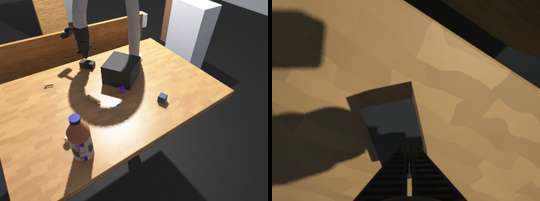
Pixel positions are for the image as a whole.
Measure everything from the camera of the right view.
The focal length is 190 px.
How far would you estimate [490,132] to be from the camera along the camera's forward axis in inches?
6.72

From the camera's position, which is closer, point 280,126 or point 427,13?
point 280,126

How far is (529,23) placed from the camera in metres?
0.408

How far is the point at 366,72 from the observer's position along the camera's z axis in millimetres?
146

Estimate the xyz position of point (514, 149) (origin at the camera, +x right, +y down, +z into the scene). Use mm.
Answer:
(105, 48, 180)

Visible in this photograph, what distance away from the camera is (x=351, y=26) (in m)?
0.131

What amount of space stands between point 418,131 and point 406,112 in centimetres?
1.7

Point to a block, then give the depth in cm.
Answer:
(392, 119), 12.8 cm

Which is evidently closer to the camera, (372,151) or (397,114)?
(397,114)

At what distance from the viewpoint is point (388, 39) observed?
0.135 m

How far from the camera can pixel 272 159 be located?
0.185 meters

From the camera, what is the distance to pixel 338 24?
13.1 cm

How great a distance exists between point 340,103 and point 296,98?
0.035 meters

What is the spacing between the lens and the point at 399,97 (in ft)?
0.415

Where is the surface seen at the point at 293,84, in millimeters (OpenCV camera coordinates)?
(-90, -12, 151)

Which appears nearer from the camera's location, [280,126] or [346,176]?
[280,126]

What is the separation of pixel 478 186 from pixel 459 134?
0.252 feet

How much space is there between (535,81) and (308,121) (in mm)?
1204
